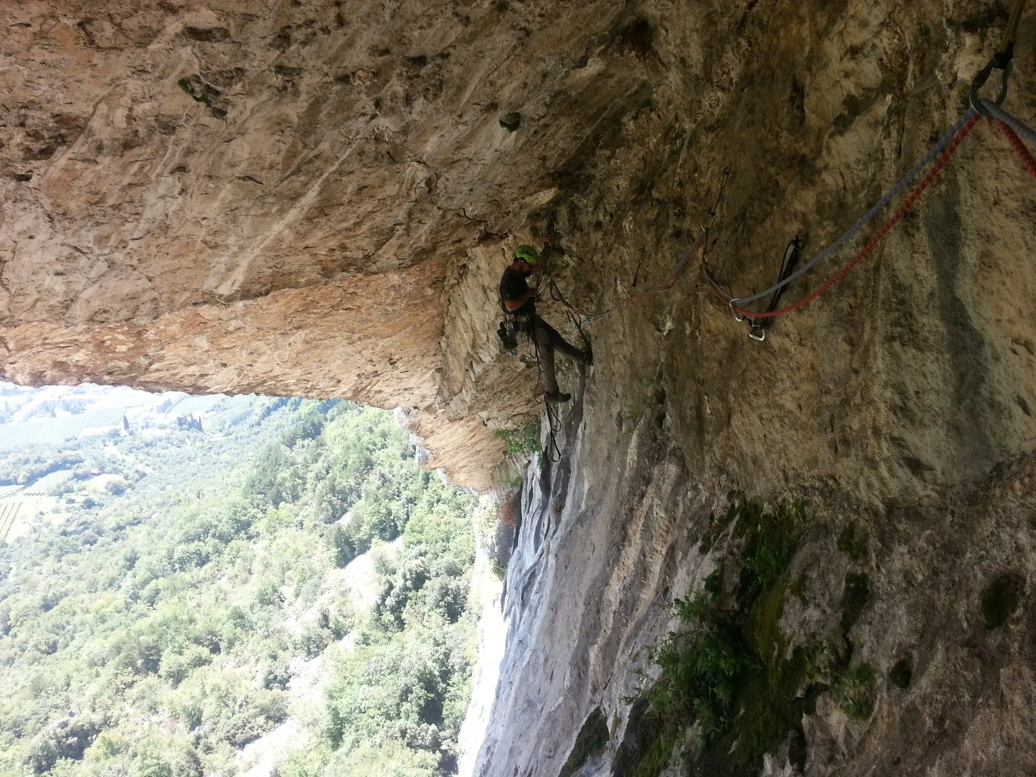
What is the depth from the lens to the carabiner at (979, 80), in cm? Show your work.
Opposite edges: (997, 52), (982, 114)
Physical size across the view ≈ 19.5 cm
Size in pixels = √((997 - 982)² + (114 - 52)²) = 64 px
Focal length ≈ 630 px
Distance = focal length · physical size / size in pixels = 630 · 19.5 / 64 = 192.0 cm
